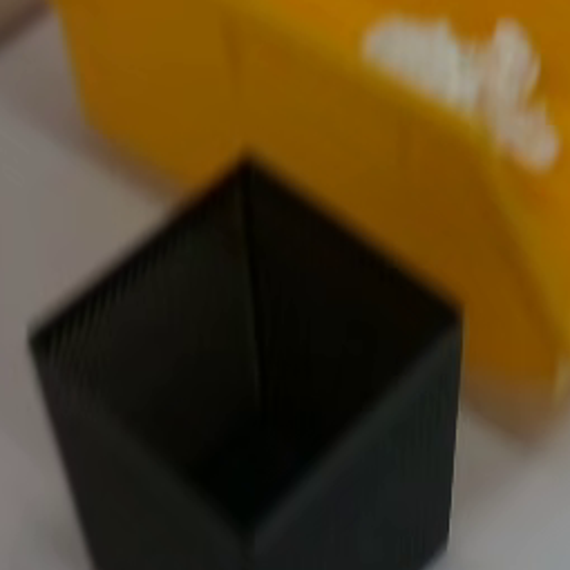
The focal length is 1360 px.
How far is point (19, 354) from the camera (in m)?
0.420
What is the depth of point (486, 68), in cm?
45.2
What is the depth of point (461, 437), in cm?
40.3
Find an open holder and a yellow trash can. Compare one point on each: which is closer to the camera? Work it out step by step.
Open holder: pixel (253, 421), depth ≈ 40.0 cm
Yellow trash can: pixel (421, 1), depth ≈ 49.7 cm
Comparison: 40.0 < 49.7
Answer: open holder
